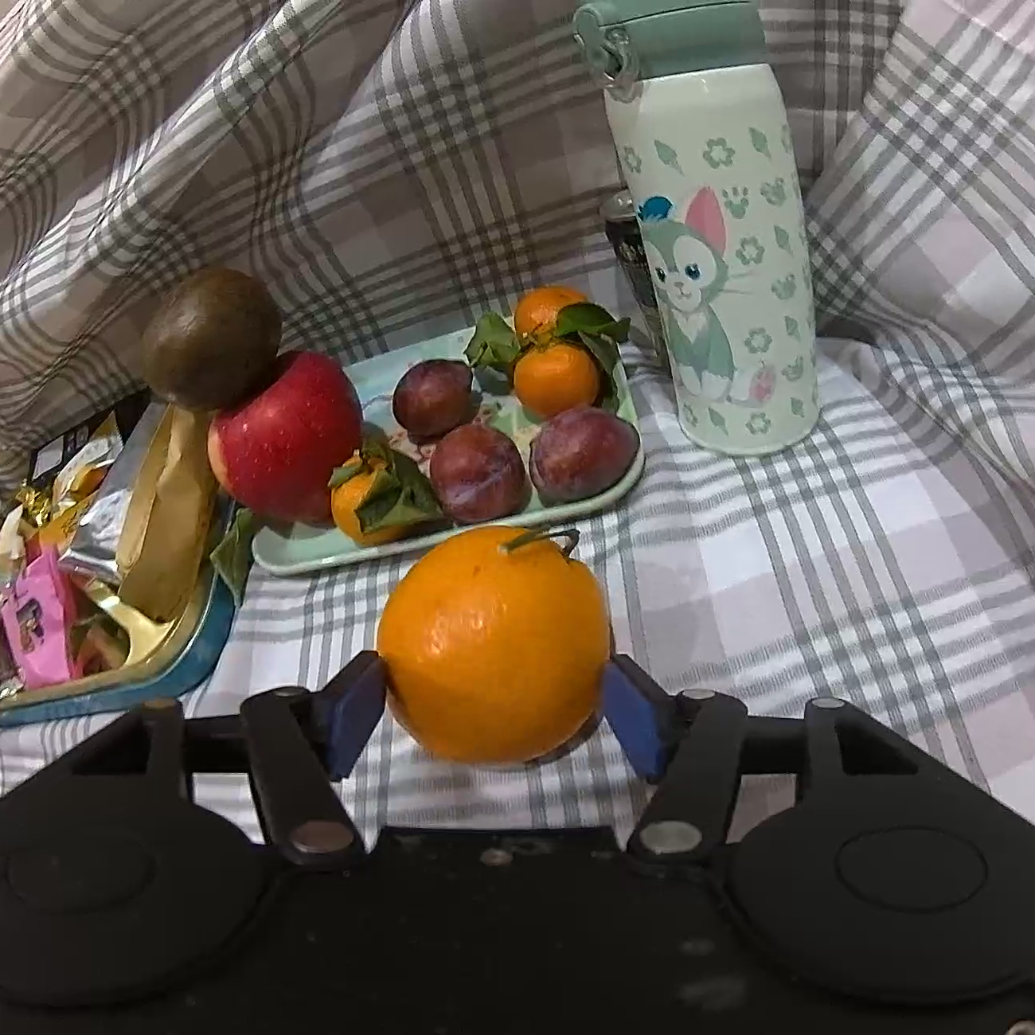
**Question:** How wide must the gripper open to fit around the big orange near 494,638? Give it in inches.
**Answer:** 2.2 inches

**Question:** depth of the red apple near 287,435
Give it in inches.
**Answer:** 9.1 inches

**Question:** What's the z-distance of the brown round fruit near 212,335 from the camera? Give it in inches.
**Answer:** 8.2 inches

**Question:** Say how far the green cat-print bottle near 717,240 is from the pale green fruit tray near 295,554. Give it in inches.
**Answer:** 8.8 inches

